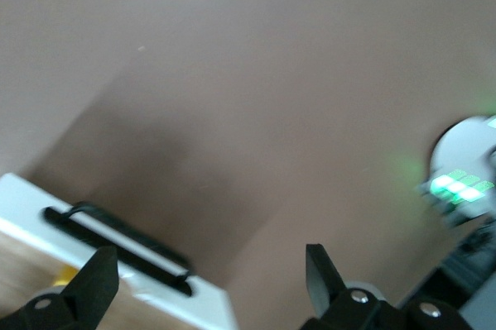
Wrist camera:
side offset from the jaws to the handle @ (147, 242): left 8.7 cm
alignment offset from the gripper axis to the block @ (65, 272): left 16.6 cm; down 10.9 cm
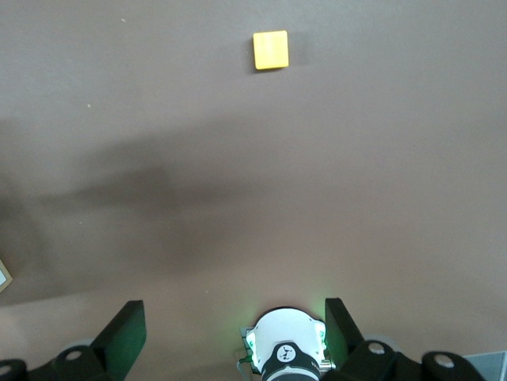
side offset from the jaws to the block: right 3.5 cm
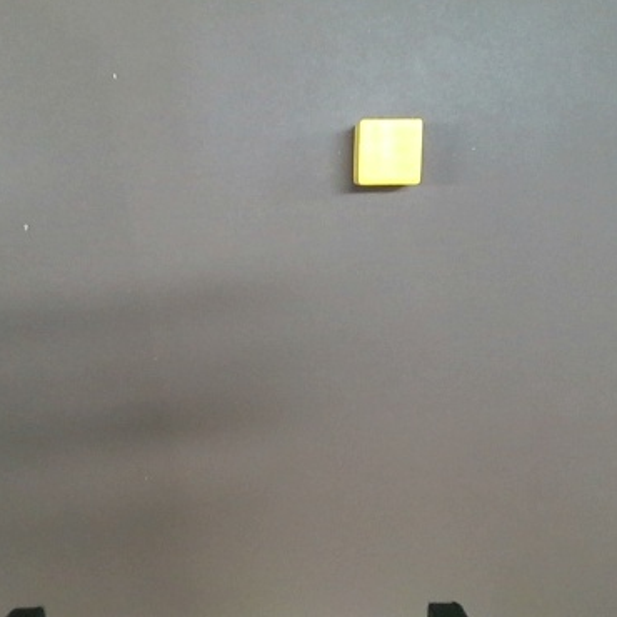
side offset from the jaws to the block: right 10.1 cm
